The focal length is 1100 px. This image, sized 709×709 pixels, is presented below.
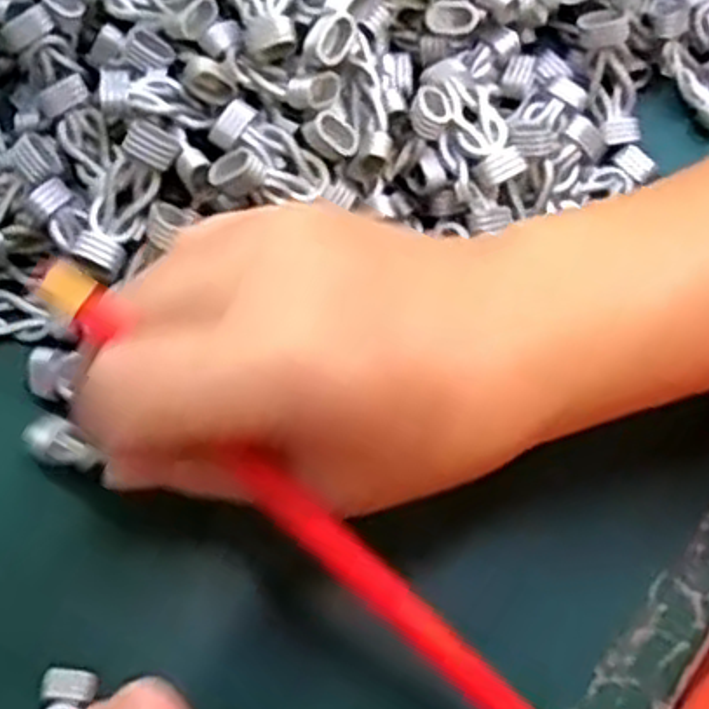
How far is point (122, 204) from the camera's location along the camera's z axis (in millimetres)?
314

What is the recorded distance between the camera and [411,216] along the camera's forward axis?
0.345m

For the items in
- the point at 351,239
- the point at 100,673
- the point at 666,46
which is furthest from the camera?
the point at 666,46

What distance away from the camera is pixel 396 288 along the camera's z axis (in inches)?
9.91

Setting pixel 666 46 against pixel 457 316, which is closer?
pixel 457 316

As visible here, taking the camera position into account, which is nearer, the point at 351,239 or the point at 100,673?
the point at 351,239

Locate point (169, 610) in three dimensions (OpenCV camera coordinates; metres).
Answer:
(-0.053, 0.073, 0.317)

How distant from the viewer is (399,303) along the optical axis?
9.84 inches

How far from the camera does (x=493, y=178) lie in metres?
0.330

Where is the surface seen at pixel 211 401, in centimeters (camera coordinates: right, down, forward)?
(-3.1, 1.0, 23.3)

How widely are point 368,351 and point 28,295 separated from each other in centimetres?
13.9

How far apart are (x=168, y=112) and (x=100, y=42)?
35mm

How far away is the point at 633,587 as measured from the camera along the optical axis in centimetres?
33.3

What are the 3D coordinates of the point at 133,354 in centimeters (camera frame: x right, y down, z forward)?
(-4.8, 0.0, 23.5)

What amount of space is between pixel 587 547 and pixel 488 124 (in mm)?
130

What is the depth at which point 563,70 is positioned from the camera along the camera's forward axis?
365 millimetres

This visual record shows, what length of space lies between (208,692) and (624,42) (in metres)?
0.239

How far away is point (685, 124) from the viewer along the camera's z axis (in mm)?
377

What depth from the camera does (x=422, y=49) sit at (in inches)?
13.53

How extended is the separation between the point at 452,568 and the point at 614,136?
0.150 metres

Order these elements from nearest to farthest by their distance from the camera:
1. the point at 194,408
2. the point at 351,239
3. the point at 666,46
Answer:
the point at 194,408 < the point at 351,239 < the point at 666,46

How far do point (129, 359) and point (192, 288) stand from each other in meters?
0.022
